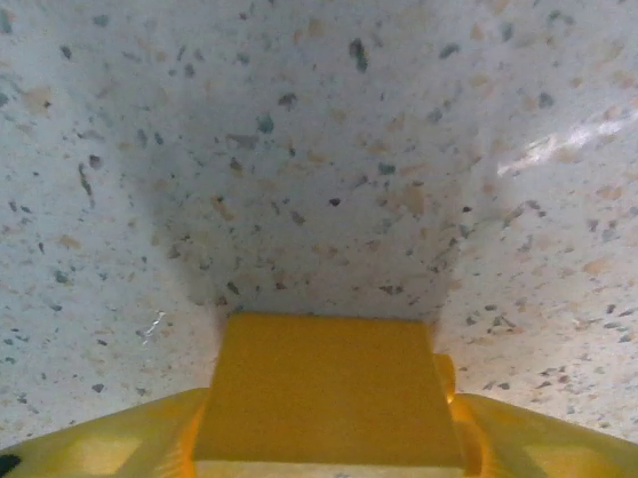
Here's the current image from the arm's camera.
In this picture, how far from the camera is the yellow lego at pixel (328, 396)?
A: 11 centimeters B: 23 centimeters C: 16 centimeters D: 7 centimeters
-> D
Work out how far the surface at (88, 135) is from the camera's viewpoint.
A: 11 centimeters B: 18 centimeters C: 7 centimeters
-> C
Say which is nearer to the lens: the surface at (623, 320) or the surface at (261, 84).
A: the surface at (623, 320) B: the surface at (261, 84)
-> B
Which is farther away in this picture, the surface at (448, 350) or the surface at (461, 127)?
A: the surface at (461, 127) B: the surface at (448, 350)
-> B
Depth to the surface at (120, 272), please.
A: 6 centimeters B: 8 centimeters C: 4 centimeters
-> B
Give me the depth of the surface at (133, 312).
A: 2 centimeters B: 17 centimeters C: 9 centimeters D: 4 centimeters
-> C
